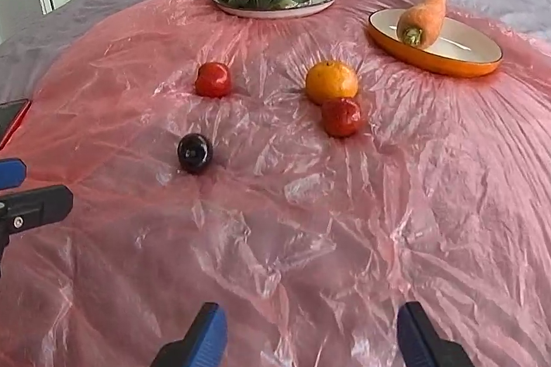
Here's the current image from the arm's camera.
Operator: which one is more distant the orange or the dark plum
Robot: orange
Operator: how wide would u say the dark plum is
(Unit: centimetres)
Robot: 2.6
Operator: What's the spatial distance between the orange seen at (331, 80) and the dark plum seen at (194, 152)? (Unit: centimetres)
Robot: 12.8
